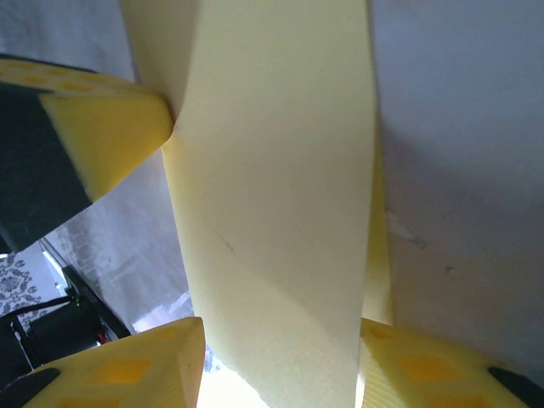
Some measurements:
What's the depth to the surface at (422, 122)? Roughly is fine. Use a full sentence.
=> Seen from the camera, the surface at (422, 122) lies at a depth of 0.06 m.
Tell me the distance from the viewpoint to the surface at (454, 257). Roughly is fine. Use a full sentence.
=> The z-distance from the camera to the surface at (454, 257) is 0.07 m.
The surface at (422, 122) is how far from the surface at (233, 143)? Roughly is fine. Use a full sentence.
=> The distance of the surface at (233, 143) from the surface at (422, 122) is about 0.06 m.
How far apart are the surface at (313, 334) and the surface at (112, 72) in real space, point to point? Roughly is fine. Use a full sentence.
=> The direct distance between the surface at (313, 334) and the surface at (112, 72) works out to 0.14 m.
